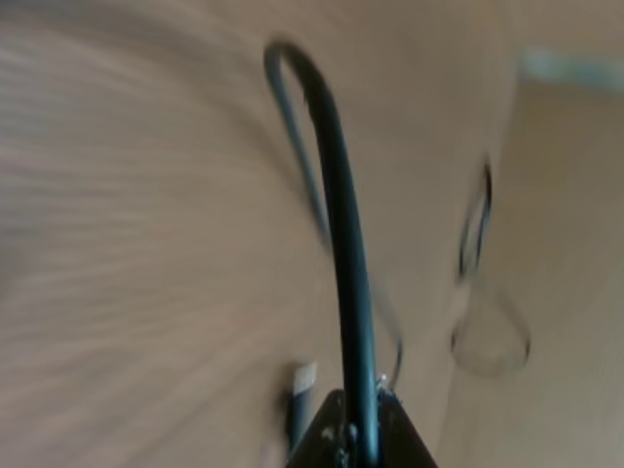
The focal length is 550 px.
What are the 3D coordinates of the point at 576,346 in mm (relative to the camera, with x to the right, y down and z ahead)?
(451, 193, 890)

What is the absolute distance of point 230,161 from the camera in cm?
19.3

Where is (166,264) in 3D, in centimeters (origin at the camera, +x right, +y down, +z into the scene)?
(-4.4, 0.9, 17.5)

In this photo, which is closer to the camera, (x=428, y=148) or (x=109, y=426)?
(x=109, y=426)

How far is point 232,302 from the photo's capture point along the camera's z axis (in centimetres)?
21.6

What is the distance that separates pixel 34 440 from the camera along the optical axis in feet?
0.475

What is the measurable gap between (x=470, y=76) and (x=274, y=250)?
37.4cm

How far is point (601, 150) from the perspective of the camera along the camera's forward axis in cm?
84.7

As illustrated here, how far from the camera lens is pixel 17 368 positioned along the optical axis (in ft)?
0.443

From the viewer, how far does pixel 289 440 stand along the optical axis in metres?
0.303

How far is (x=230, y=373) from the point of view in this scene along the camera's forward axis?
0.227 metres

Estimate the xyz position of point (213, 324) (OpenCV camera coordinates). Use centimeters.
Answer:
(-3.6, 3.4, 20.8)

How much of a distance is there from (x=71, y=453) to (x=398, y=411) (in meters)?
0.113

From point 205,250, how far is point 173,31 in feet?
0.237

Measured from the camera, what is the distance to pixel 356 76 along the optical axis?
27.3 centimetres

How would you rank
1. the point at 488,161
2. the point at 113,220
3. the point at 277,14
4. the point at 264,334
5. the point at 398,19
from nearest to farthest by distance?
the point at 113,220 → the point at 277,14 → the point at 264,334 → the point at 398,19 → the point at 488,161

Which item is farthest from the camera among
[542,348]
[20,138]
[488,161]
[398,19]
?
[542,348]

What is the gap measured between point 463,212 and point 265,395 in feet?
1.541

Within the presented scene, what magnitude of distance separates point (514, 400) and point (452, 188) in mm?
556

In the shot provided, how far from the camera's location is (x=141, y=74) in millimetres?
148

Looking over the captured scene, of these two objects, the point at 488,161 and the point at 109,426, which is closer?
the point at 109,426

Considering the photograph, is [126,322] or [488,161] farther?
[488,161]

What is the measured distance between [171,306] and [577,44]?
2.428 ft
